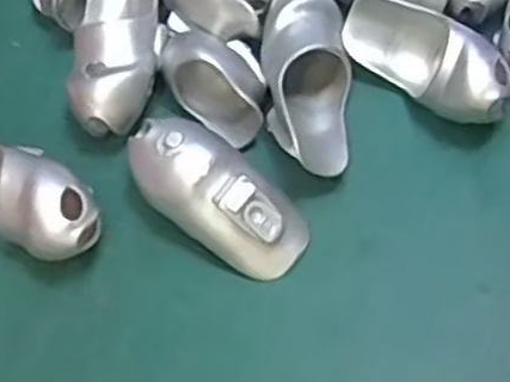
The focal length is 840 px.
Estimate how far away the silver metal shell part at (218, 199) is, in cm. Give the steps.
Opposite edges: (134, 135), (296, 263)
Actual size ≈ 8.3 cm
Apparent size = √((296 − 134)² + (263 − 135)²) = 206 px
Distance = focal length × actual size / apparent size = 840 × 8.3 / 206 = 33.8 cm
